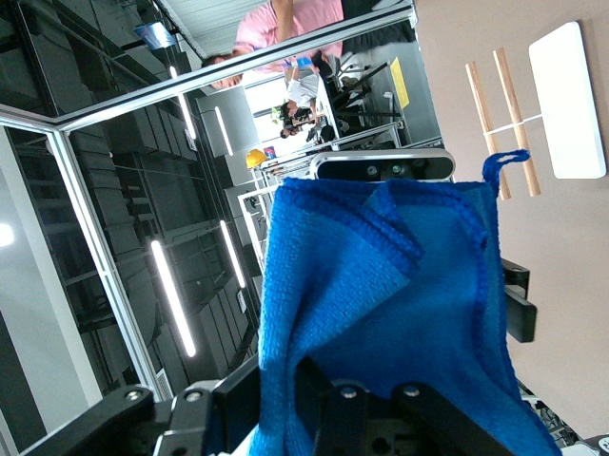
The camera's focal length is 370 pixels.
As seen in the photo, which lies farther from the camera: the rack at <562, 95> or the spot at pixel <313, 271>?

the rack at <562, 95>

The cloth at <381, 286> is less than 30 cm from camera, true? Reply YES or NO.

YES

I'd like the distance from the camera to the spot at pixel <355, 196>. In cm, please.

13.8 cm

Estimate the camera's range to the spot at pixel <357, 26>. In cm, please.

106.6 cm

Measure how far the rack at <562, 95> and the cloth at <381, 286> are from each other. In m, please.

0.661 m

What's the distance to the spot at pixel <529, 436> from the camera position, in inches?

4.7 in

